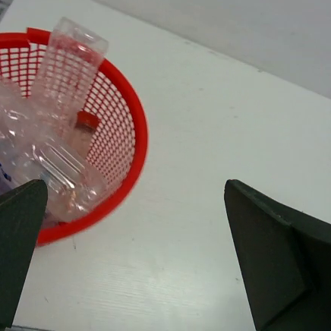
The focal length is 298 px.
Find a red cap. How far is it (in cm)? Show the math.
Location: (85, 121)
Edges: (77, 115), (98, 123)
Apparent size = sqrt((98 - 77)**2 + (123 - 115)**2) = 22 px
Real size ~ 3.0 cm
Depth = focal length * real size / apparent size = 298 * 3.0 / 22 = 40.6 cm
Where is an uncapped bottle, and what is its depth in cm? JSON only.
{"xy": [65, 73], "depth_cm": 39.5}
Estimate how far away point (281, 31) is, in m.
0.734
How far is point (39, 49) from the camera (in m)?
0.383
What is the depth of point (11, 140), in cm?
27.9
